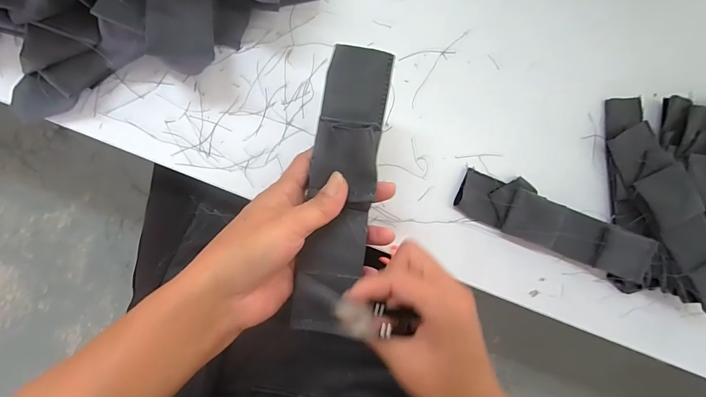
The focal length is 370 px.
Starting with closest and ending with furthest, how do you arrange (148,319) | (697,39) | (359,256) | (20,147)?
(148,319) < (359,256) < (697,39) < (20,147)

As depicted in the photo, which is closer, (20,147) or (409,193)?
(409,193)

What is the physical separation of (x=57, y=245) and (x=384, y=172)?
109.5cm

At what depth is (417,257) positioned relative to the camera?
238 mm

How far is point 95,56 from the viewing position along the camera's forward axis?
0.922 feet

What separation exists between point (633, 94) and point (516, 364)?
1.113m

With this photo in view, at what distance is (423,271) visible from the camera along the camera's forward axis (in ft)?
0.767

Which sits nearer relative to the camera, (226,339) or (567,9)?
(226,339)

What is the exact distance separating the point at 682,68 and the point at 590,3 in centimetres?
14.7

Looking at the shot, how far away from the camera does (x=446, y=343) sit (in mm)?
209

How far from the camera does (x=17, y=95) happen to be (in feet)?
0.909

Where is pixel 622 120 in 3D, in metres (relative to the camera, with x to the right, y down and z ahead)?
(0.280, -0.082, 0.394)

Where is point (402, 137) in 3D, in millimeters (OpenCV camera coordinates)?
(47, -58, 353)

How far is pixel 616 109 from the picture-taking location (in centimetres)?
39.6

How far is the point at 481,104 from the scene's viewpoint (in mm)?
369

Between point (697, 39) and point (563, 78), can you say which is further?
point (697, 39)

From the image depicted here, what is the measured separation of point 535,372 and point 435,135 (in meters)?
1.212

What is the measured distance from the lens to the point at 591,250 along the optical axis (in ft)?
1.224

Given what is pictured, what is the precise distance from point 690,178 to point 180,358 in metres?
0.474

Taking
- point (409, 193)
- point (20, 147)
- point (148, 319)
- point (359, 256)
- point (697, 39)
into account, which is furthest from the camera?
point (20, 147)

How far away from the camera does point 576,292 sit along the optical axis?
1.284ft

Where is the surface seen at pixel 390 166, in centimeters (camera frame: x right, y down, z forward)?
(3.5, -3.0, 35.2)

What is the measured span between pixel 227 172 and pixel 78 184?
3.083 feet
